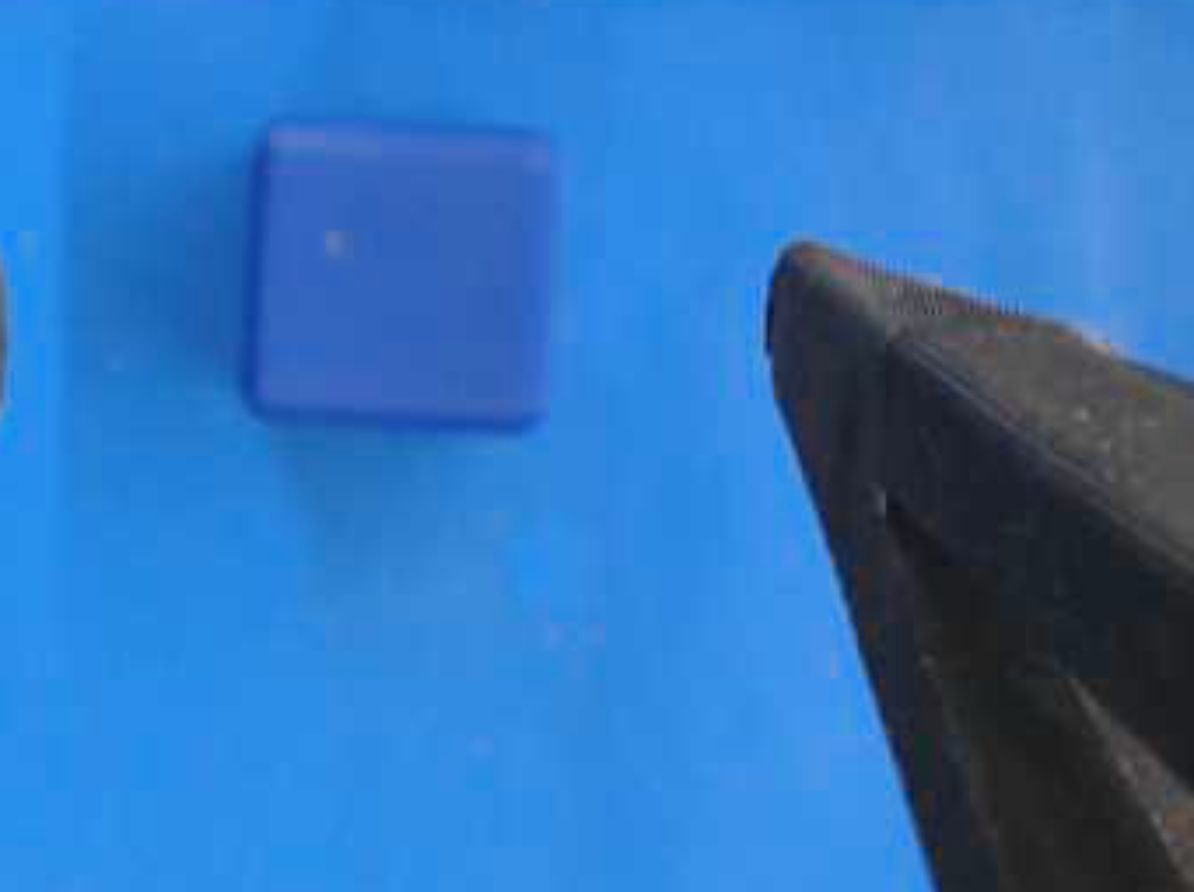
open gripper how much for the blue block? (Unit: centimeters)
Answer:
4.0 cm
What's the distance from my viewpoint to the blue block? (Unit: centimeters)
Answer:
29.0 cm
